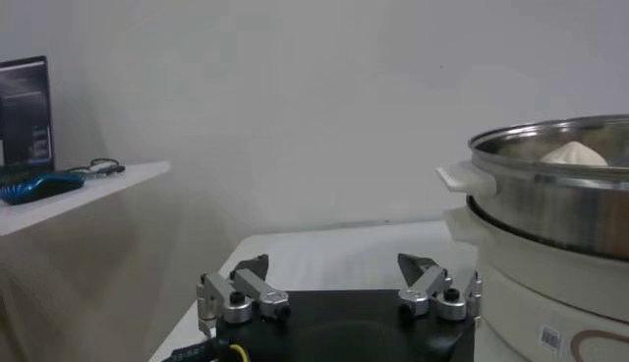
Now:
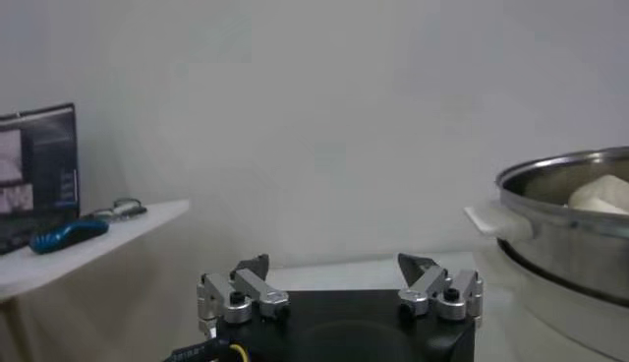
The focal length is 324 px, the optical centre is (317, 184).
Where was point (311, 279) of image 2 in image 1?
[289, 243]
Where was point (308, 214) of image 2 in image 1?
[289, 181]
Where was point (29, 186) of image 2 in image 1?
[1, 141]
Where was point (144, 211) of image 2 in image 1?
[122, 169]
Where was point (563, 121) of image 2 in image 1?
[541, 96]
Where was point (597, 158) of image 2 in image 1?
[563, 128]
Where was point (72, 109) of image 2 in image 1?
[44, 63]
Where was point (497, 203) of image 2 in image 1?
[468, 164]
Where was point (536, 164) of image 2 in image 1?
[507, 132]
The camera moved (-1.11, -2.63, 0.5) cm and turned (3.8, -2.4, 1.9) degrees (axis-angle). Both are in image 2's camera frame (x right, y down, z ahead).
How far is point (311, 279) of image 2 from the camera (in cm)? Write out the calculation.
Match in image 1: (289, 243)
Lens distortion: small
Without the rotation = (289, 243) rotated by (-3.8, 2.4, -1.9) degrees = (305, 266)
Disparity in y = 266 − 279 = -13 px
Pixels from centre = 266 − 184 = 82 px
Depth = (focal length × move down − pixels from centre × move ahead) / disparity = (324 × (-2.63) − 82 × 0.5) / (-13) = (-852.12 − 41) / (-13) = -893.12 / (-13) = 68.7 cm
